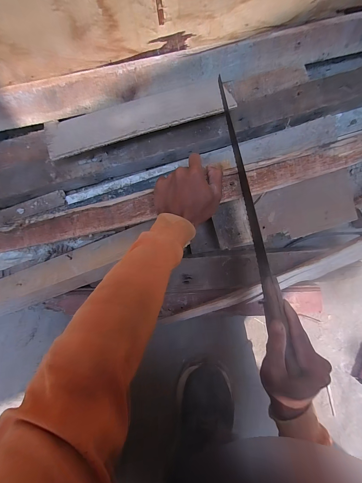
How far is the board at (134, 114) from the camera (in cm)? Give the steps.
Edges: (46, 144), (220, 94)
Actual size ≈ 33.0 cm
Apparent size = sqrt((220 - 46)^2 + (144 - 94)^2) = 181 px
Focal length ≈ 220 px
Depth = focal length * actual size / apparent size = 220 * 33.0 / 181 = 40.1 cm
